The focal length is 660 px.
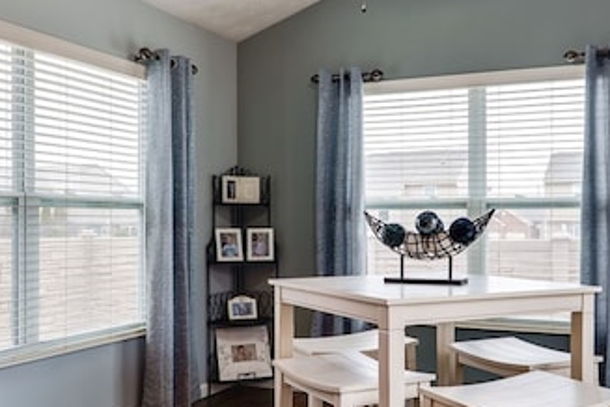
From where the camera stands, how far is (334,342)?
2.80 m

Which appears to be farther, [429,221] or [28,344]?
[28,344]

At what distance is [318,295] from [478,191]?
6.37ft

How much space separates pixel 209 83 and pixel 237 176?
636 millimetres

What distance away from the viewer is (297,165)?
444 centimetres

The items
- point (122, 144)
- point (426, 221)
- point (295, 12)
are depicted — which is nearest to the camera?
point (426, 221)

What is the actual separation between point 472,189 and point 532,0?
114cm

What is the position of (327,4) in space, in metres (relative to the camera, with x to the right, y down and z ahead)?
(0.15, -1.31, 4.38)

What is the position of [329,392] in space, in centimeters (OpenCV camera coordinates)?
(8, 60, 209)

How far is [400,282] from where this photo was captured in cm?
240

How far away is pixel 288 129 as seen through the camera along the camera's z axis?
4480mm

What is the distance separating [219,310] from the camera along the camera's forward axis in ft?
14.2

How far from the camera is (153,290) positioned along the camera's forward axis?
3716 mm

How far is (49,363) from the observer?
10.7 ft

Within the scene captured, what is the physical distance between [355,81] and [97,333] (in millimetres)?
2103

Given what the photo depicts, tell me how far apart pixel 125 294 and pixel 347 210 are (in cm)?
139

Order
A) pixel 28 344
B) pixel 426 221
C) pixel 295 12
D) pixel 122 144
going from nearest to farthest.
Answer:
1. pixel 426 221
2. pixel 28 344
3. pixel 122 144
4. pixel 295 12

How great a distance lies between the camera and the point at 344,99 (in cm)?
415

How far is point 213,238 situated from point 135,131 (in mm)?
858

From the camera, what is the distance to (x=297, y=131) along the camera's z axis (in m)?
4.45

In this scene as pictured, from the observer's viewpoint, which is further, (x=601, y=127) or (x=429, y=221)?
(x=601, y=127)

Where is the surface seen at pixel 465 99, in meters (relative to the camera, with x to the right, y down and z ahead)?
(0.98, -0.63, 3.98)

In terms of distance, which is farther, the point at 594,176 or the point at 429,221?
the point at 594,176
